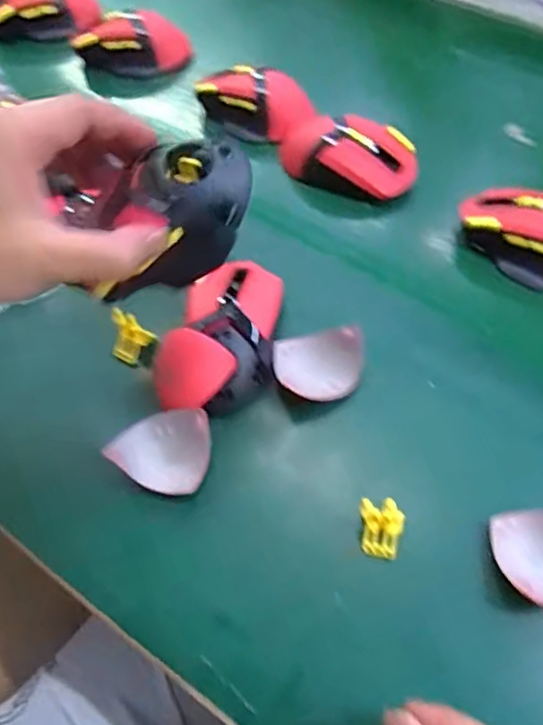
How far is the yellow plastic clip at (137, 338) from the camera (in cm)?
42.1
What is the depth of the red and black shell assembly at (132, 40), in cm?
60.4
